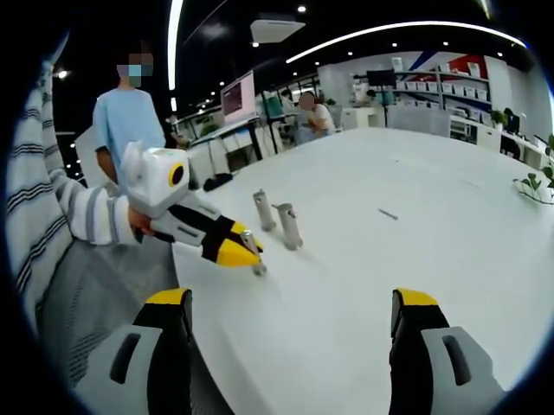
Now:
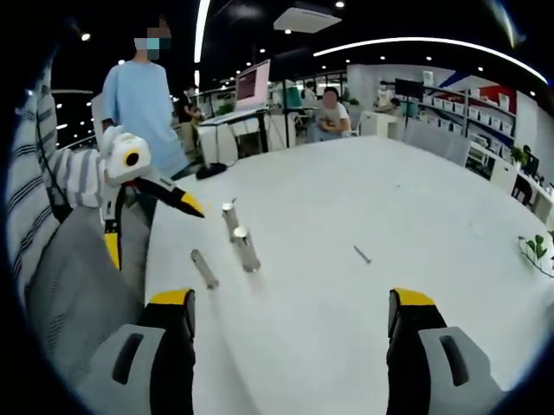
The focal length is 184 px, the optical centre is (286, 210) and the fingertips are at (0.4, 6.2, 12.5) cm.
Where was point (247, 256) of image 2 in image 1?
[289, 235]
